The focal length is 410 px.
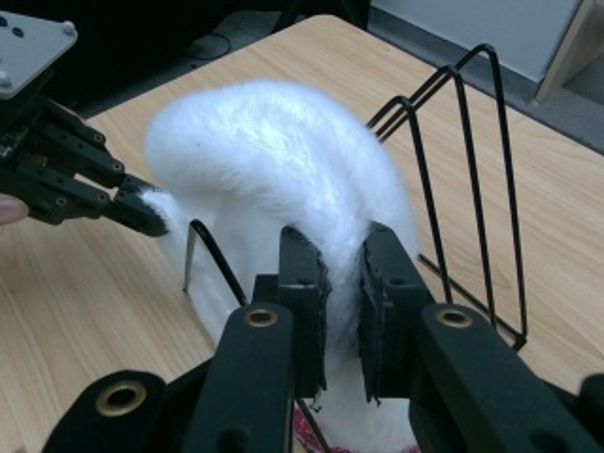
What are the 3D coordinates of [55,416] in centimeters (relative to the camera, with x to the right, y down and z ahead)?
(-16.0, 12.3, 26.3)

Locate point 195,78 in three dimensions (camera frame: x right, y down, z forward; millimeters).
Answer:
(-126, -176, 484)

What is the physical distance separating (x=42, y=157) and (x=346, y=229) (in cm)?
22.4

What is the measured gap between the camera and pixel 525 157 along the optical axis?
38.8cm

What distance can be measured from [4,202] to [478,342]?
0.232 m

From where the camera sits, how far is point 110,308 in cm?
30.8

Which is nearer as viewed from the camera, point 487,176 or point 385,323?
point 385,323

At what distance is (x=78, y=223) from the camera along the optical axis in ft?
1.178

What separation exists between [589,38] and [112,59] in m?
1.532

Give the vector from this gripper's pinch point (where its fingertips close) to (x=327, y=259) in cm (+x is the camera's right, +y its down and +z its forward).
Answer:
(-0.2, 0.1, -1.7)

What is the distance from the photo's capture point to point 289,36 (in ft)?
1.747

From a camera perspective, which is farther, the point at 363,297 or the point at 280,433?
the point at 363,297

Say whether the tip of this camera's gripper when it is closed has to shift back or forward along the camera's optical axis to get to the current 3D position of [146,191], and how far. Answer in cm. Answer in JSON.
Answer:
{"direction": "forward", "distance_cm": 14.7}

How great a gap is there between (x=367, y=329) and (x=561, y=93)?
5.296 ft

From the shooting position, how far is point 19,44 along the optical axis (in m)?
0.180

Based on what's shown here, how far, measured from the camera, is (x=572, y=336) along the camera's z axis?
0.283m

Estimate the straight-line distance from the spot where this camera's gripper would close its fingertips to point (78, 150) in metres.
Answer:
0.199

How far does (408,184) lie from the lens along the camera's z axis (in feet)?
1.216

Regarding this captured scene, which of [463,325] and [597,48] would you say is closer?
[463,325]

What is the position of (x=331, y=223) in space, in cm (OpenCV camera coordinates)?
(0.7, -0.1, 10.1)

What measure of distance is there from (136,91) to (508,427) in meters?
1.654

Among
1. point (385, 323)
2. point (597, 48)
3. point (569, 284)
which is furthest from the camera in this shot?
point (597, 48)

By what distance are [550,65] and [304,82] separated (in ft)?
3.724

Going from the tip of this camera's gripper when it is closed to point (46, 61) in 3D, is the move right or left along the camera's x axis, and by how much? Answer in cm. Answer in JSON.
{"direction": "left", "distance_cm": 12.6}

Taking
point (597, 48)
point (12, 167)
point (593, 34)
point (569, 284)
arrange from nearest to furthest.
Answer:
point (12, 167), point (569, 284), point (593, 34), point (597, 48)

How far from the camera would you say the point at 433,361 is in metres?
0.064

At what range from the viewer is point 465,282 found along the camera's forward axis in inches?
12.23
